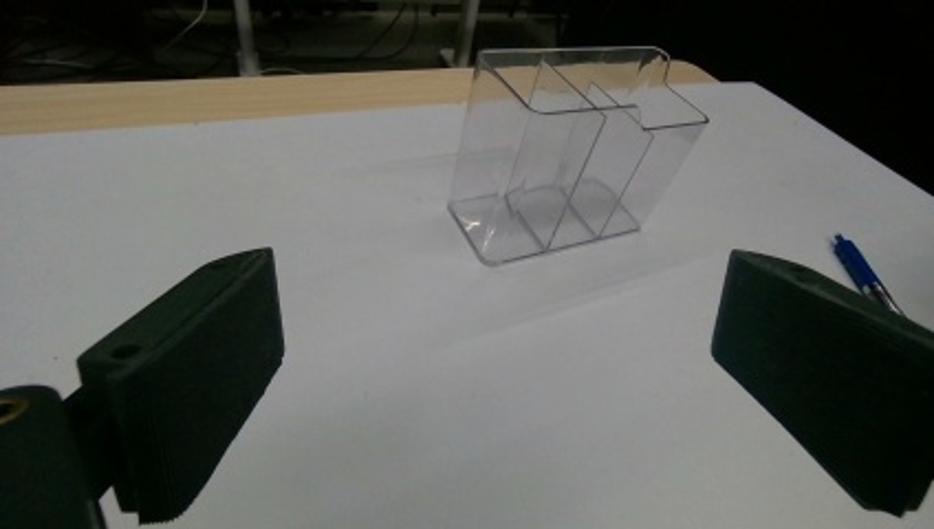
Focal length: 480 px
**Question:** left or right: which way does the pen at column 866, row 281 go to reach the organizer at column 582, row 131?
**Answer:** left

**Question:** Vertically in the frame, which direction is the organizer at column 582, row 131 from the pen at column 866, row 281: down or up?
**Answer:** up

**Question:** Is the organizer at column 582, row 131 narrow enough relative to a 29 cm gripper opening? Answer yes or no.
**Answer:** yes

